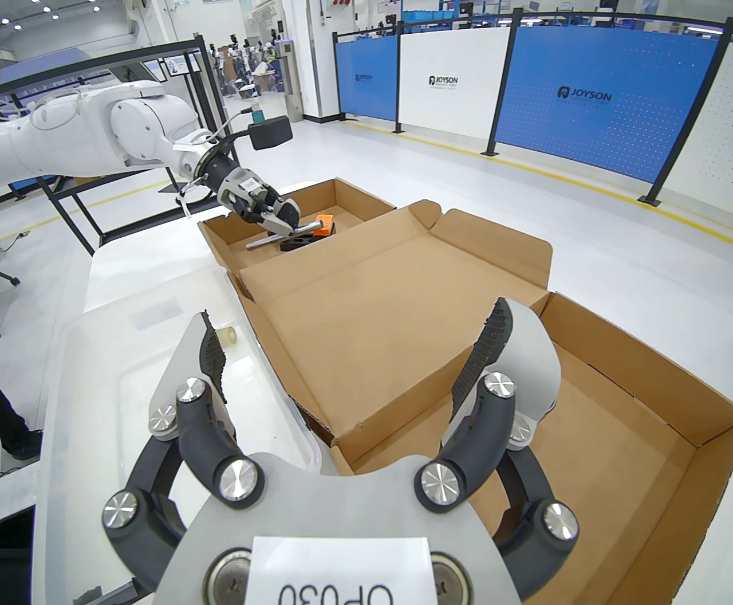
> What's the depth to the spot at [356, 425]?
About 24cm.
> How far is the white panel seen at [452, 86] from where the picture was taken?
About 285cm.
> Length of the straight line joining the spot at [566, 458] and the white panel seen at [452, 86]?
About 367cm.
> Estimate, in the real 3D scene, the distance from the spot at [321, 134] to the spot at [318, 38].
About 145cm.
> Which is closer: the spot at [318, 38], the spot at [274, 211]?
The spot at [274, 211].
> How far back from the lens is the spot at [249, 213]?
About 42cm.
